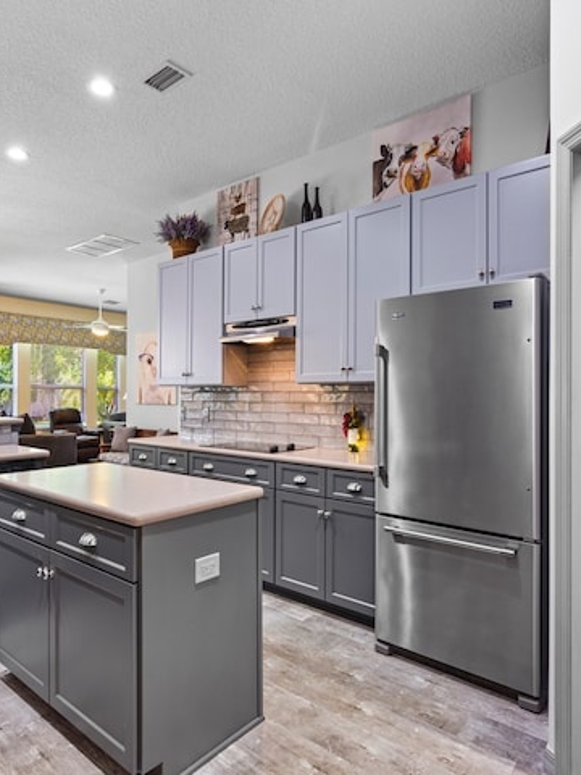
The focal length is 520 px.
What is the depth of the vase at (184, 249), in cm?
457.0
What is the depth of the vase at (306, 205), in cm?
378.3
